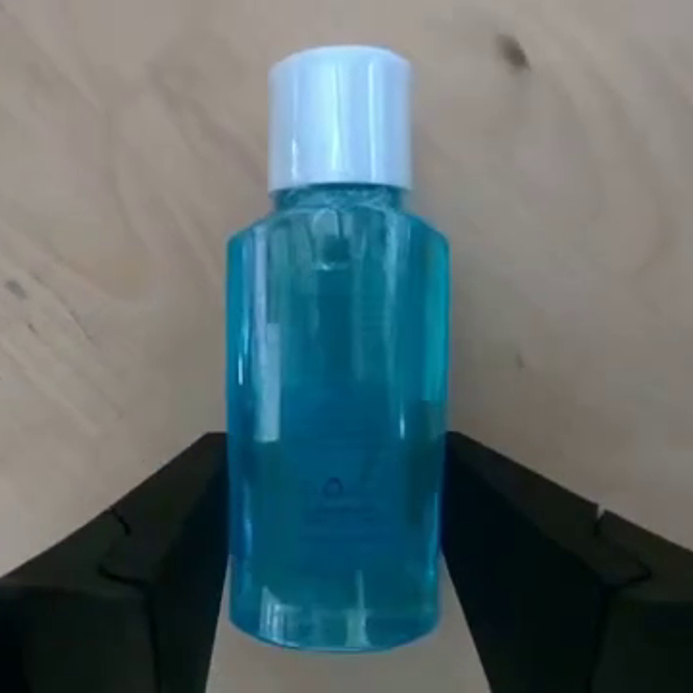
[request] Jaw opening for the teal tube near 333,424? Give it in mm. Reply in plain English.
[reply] The span of the teal tube near 333,424 from edge to edge is 34 millimetres.
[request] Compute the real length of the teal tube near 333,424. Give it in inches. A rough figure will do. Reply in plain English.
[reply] Based on the photo, the length of the teal tube near 333,424 is estimated at 3 inches.
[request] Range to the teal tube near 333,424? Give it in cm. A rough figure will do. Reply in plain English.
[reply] The estimated depth of the teal tube near 333,424 from the camera is 9 centimetres.
